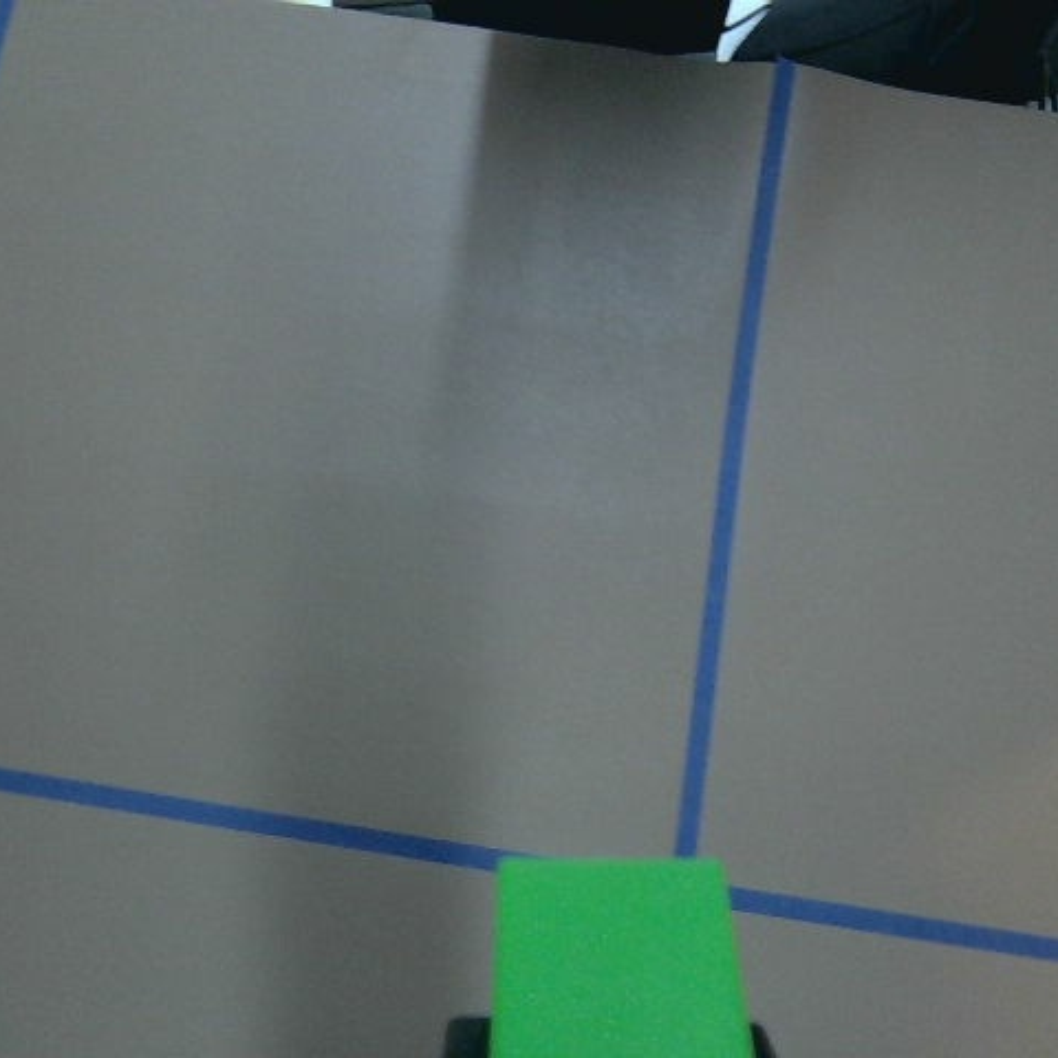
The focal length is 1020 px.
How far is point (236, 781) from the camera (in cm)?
46.1
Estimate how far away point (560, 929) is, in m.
0.146
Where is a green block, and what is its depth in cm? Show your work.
Position in the image: (616, 948)
Edge pixels: (497, 958), (737, 958)
Size in pixels = 737 − 497 = 240 px
Physical size ≈ 3.4 cm
Distance = focal length × physical size ÷ size in pixels = 1020 × 3.4 ÷ 240 = 14.4 cm
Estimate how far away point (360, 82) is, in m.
0.521
